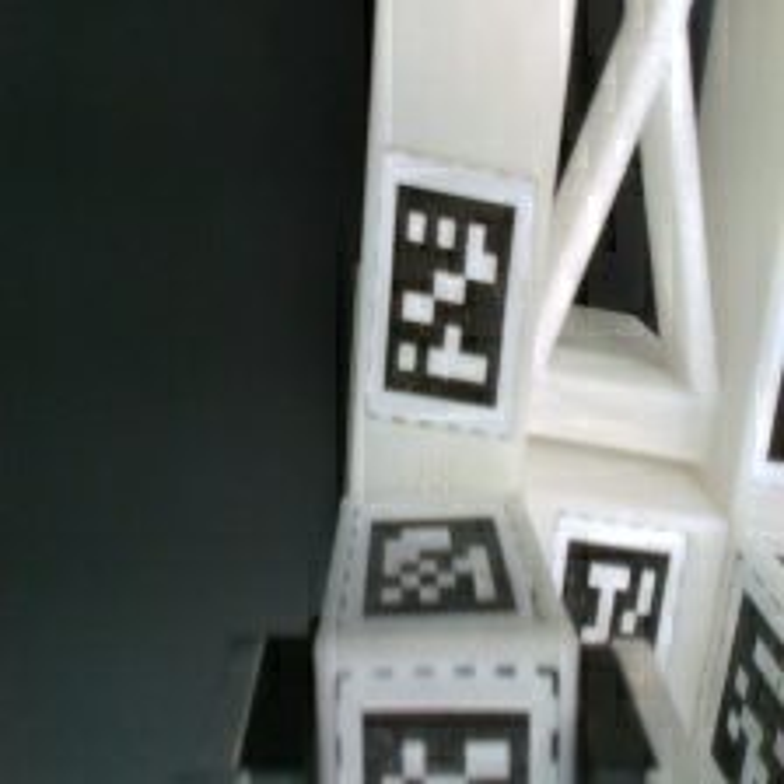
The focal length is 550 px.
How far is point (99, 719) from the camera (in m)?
0.21
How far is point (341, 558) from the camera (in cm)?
7.7
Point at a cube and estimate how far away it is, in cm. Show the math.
Location: (446, 645)
Endpoints: (320, 642), (575, 642)
Span in pixels = 575 − 320 = 255 px
Physical span ≈ 3.1 cm
Distance = focal length × physical span ÷ span in pixels = 550 × 3.1 ÷ 255 = 6.7 cm
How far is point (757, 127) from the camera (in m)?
0.10
